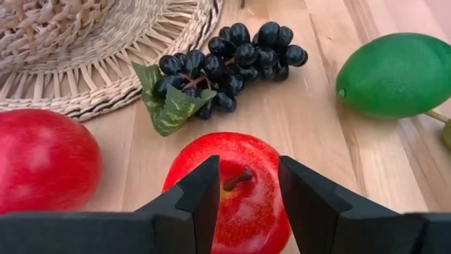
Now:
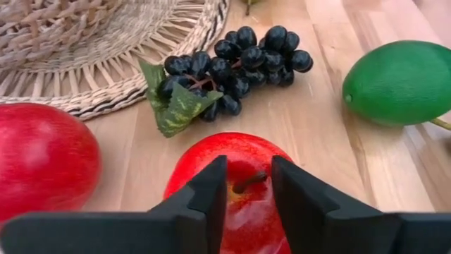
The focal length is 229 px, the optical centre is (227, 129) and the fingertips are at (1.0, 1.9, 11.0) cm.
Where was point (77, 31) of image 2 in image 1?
[72, 32]
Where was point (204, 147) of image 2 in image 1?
[196, 148]
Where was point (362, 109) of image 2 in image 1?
[355, 104]
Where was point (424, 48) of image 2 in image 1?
[416, 41]
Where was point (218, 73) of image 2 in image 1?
[212, 72]
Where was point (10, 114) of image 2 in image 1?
[12, 123]
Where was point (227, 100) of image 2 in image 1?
[221, 98]
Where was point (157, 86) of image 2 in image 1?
[152, 86]
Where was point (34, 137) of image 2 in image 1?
[36, 144]
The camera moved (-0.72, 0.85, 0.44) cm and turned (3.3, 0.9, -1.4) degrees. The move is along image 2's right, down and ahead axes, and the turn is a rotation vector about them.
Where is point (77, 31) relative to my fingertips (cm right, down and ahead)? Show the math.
Same point in image 1: (72, 32)
Lens distortion: small
Without the rotation = (72, 32) rotated by (-3.3, -0.9, 1.4) degrees = (73, 43)
Disparity in y = 43 - 31 = 12 px
Pixels from centre = 43 - 129 = -86 px
Depth = (focal length * move down - pixels from centre * move ahead) / disparity = (229 * 0.85 - (-86) * 0.44) / 12 = (194.65 - (-37.84)) / 12 = 232.49 / 12 = 19.4 cm
Right of the camera = (x - centre x) * depth / focal length = (77 - 227) * 19.4 / 229 = -12.7 cm
Down from the camera = (y - centre y) * depth / focal length = (31 - 129) * 19.4 / 229 = -8.3 cm
From the fingertips = (right, down, depth) - fingertips = (-12.7, -8.3, 19.4) - (1.0, 1.9, 11.0) = (-13.7, -10.2, 8.4) cm
Would the fingertips close on that exact spot? no
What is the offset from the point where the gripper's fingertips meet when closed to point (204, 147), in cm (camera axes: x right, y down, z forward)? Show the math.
Same point in image 1: (196, 148)
Lens distortion: small
Without the rotation = (196, 148) rotated by (-3.3, -0.9, 1.4) degrees = (191, 161)
Disparity in y = 161 - 147 = 14 px
Pixels from centre = 161 - 129 = 32 px
Depth = (focal length * move down - pixels from centre * move ahead) / disparity = (229 * 0.85 - 32 * 0.44) / 14 = (194.65 - 14.08) / 14 = 180.57 / 14 = 12.9 cm
Right of the camera = (x - centre x) * depth / focal length = (204 - 227) * 12.9 / 229 = -1.3 cm
Down from the camera = (y - centre y) * depth / focal length = (147 - 129) * 12.9 / 229 = 1.0 cm
From the fingertips = (right, down, depth) - fingertips = (-1.3, 1.0, 12.9) - (1.0, 1.9, 11.0) = (-2.3, -0.9, 1.9) cm
Would the fingertips close on that exact spot? no
